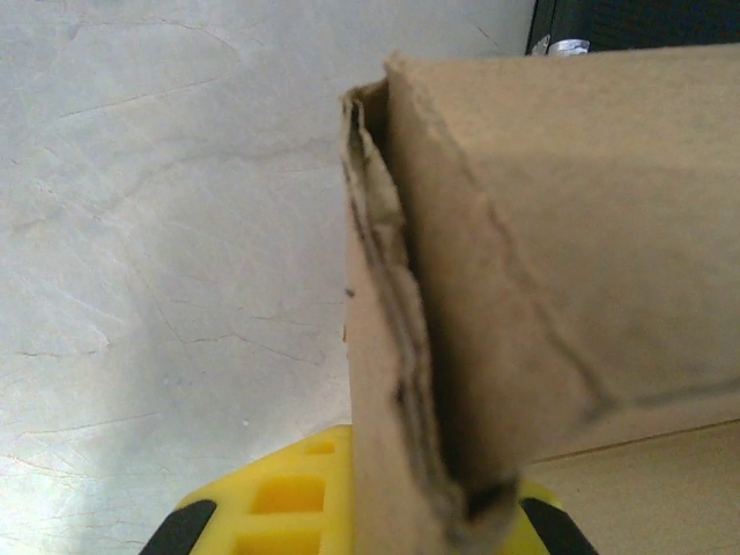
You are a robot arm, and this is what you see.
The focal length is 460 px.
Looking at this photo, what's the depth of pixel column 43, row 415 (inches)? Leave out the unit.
11.8

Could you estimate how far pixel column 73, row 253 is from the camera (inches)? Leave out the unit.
11.5

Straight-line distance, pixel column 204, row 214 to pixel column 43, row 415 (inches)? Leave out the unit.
6.8

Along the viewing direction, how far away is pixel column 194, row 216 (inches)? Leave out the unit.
11.6

